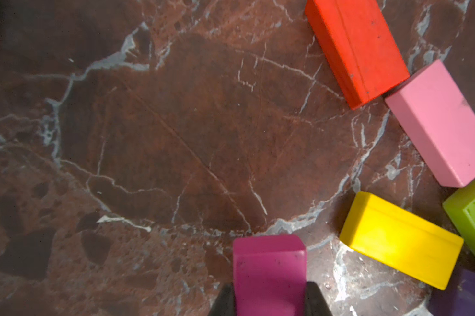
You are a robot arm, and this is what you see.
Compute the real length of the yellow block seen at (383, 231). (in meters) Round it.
0.06 m
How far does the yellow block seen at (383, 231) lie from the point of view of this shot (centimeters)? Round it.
11 cm
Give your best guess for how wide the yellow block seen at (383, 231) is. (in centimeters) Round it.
3 cm
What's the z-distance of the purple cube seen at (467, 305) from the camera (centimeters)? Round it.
12 cm
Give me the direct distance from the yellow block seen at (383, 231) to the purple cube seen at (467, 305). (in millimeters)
62 mm
